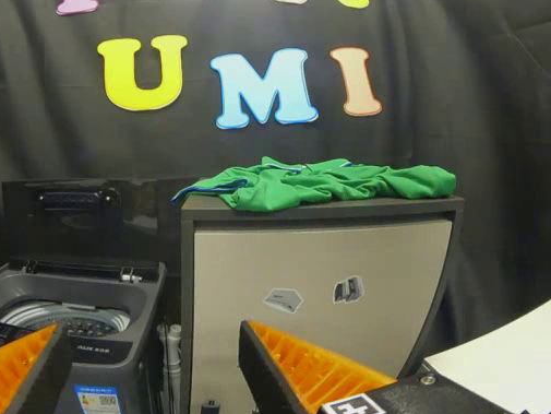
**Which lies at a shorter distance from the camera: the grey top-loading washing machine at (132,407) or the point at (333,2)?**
The grey top-loading washing machine at (132,407).

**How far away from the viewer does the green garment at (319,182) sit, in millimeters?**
I'd say 441 millimeters.

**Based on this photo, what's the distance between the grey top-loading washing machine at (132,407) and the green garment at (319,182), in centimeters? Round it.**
46 centimeters

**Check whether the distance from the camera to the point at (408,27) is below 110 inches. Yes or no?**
yes

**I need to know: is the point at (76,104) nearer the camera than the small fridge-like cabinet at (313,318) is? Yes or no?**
no

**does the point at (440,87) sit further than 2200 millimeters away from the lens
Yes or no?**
no

